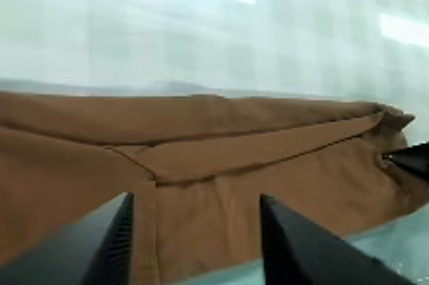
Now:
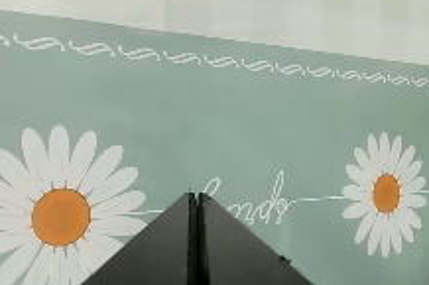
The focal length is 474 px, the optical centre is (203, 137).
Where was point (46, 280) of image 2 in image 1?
out of view
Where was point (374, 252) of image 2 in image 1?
out of view
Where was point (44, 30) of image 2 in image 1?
out of view
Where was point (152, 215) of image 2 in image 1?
out of view
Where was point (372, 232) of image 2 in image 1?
out of view
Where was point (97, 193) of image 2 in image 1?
out of view
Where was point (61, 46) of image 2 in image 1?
out of view
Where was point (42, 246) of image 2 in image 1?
out of view
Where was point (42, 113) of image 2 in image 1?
out of view
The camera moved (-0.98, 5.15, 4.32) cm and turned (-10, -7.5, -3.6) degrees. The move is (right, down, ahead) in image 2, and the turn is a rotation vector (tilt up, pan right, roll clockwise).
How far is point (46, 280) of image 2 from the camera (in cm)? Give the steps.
Same point in image 1: out of view, so can't triangulate
Depth: about 30.5 cm
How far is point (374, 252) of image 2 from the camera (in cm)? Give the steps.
Same point in image 1: out of view, so can't triangulate
Depth: about 46.1 cm
